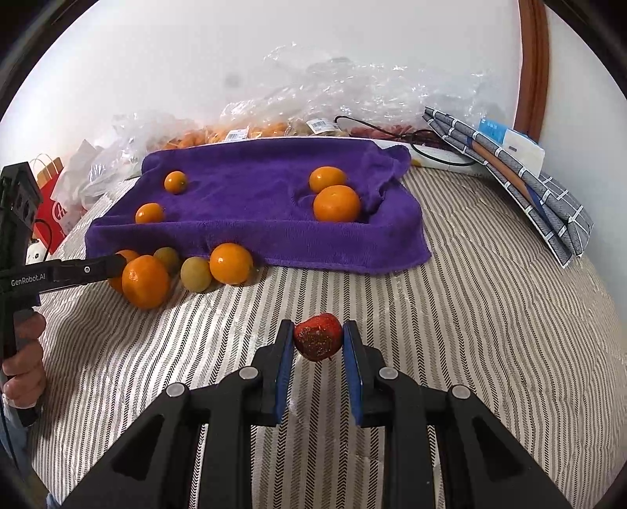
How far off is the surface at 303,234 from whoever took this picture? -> 16.9 centimetres
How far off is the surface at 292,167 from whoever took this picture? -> 30.2 centimetres
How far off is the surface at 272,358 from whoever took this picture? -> 8.8 centimetres
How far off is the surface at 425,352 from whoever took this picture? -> 13.6 centimetres
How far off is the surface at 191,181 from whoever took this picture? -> 30.9 centimetres
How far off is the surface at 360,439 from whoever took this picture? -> 10.3 centimetres
